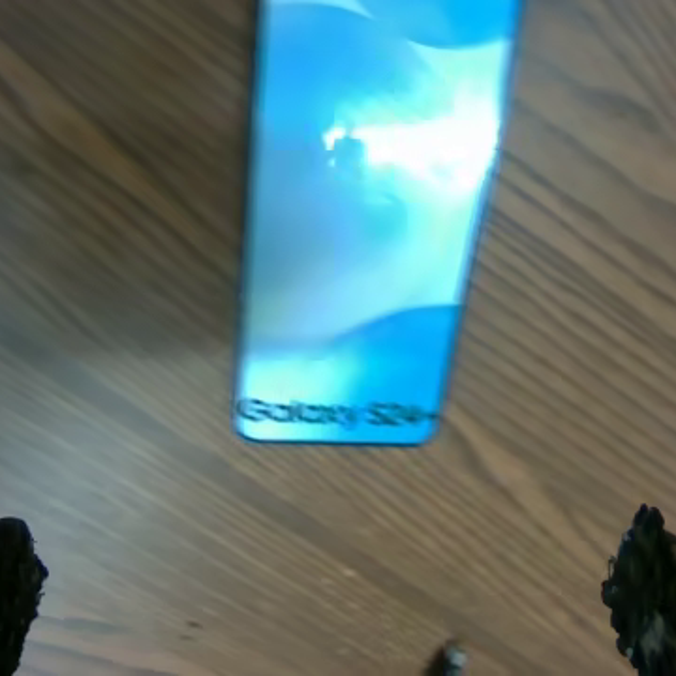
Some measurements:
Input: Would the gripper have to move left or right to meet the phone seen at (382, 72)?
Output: The answer is right.
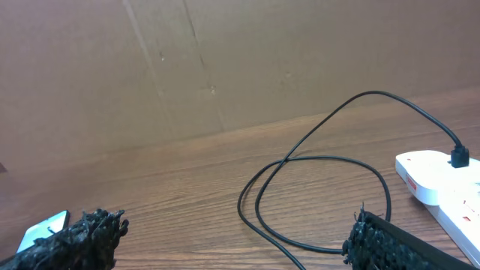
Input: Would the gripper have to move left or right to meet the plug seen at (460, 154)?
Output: The answer is right.
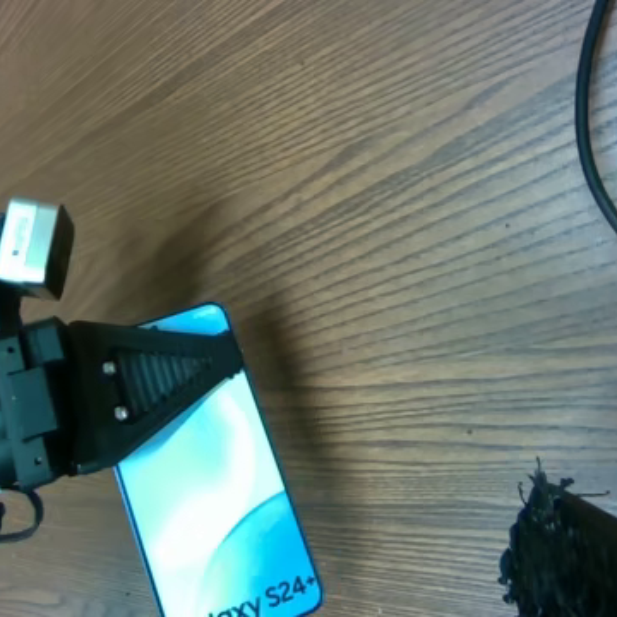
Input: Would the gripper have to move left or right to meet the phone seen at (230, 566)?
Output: The answer is left.
